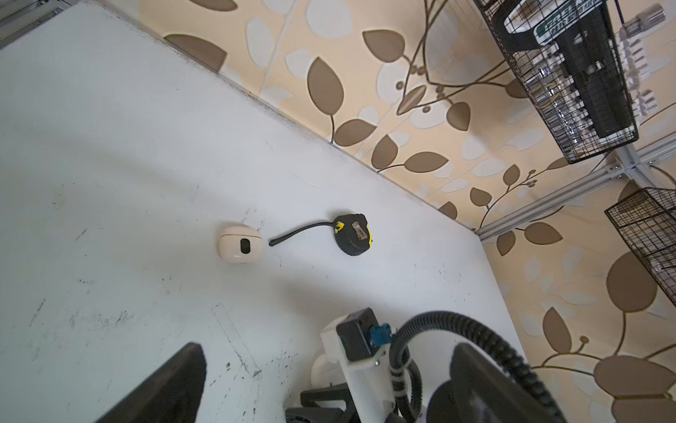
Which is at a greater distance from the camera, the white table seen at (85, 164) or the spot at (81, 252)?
white table seen at (85, 164)
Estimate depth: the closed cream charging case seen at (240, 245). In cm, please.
30.6
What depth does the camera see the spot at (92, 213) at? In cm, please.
24.7
